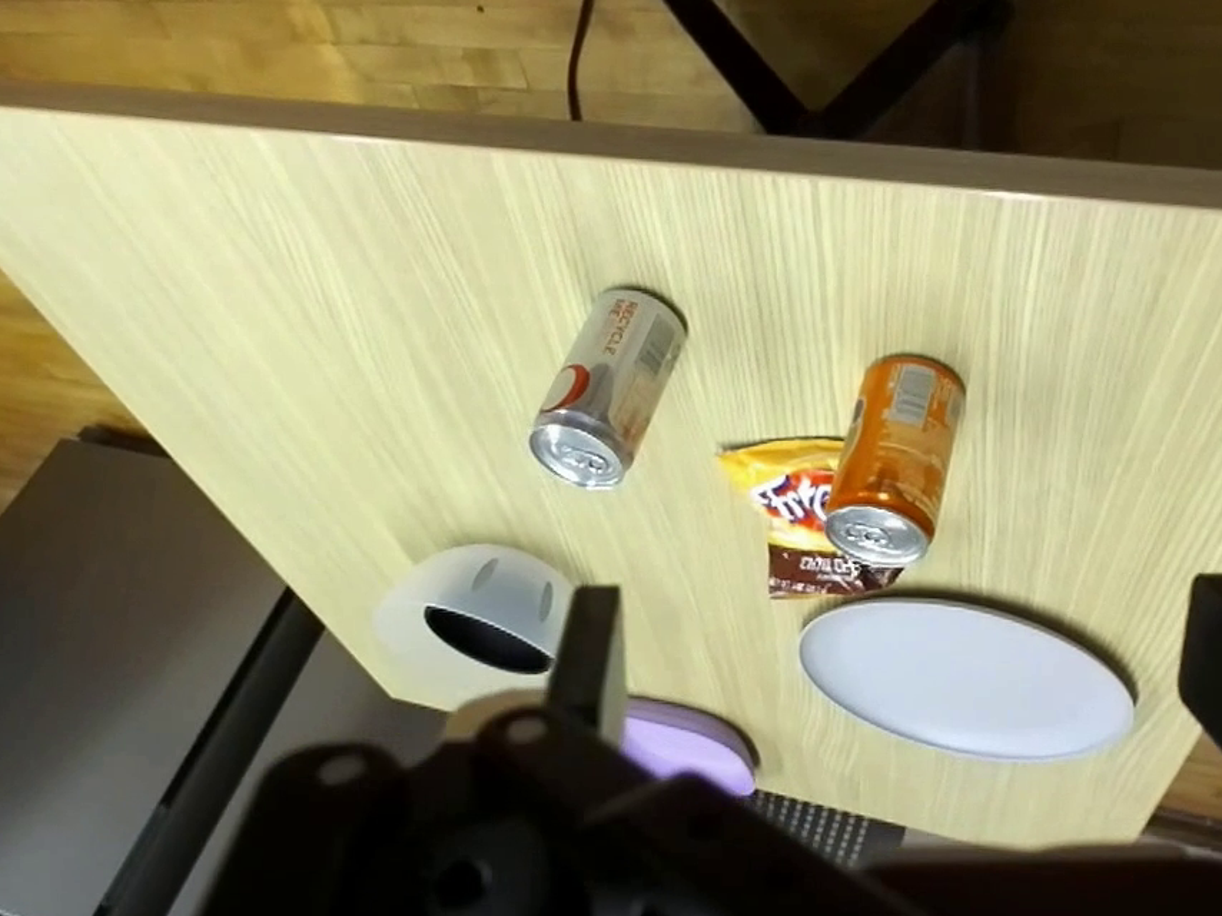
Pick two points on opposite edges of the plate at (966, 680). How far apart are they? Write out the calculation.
Real span ~ 25.1 cm
Edges: (802, 632), (1134, 715)
Span in pixels = sqrt((1134 - 802)**2 + (715 - 632)**2) = 342 px
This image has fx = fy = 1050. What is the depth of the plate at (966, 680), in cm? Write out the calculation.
Depth = focal length * real span / span in pixels = 1050 * 25.1 / 342 = 77.1 cm
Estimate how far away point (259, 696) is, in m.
1.989
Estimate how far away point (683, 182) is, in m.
0.491
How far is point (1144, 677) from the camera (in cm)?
74.1
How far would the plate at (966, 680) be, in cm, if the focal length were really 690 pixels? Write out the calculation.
Depth = focal length * real span / span in pixels = 690 * 25.1 / 342 = 50.6 cm
